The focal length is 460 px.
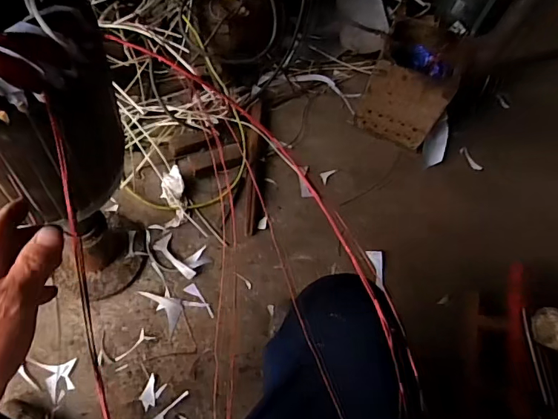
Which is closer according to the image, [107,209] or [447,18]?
[107,209]

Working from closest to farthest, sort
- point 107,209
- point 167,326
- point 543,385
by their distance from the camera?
1. point 543,385
2. point 167,326
3. point 107,209

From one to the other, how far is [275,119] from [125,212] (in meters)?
0.463

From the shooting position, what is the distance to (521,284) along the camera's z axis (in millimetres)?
850

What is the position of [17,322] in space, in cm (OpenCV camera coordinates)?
(-16.2, 7.0, 27.8)

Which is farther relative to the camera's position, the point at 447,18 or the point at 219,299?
the point at 447,18

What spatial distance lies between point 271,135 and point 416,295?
1.694 feet

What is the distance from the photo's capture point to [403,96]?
111.3 centimetres

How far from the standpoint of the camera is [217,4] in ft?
3.691

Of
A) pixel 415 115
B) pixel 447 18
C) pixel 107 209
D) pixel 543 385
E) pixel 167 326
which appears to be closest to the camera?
pixel 543 385

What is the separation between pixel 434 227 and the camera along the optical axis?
3.656 ft

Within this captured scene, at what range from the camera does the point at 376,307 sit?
0.434 metres

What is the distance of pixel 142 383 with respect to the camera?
2.890 ft

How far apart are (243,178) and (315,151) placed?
22.4 cm

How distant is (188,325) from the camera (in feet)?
3.066

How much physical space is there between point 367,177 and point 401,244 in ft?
0.629

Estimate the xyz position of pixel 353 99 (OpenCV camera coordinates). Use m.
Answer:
(0.208, -0.312, 1.315)

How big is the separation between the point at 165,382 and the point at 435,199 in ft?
2.482

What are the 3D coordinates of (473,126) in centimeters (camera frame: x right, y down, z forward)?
(52.7, -22.9, 130.0)

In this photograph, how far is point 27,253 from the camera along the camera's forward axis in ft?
0.987

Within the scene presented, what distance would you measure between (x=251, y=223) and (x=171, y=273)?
0.697 ft

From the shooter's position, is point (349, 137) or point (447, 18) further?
point (447, 18)

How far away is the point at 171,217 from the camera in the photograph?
1054 millimetres
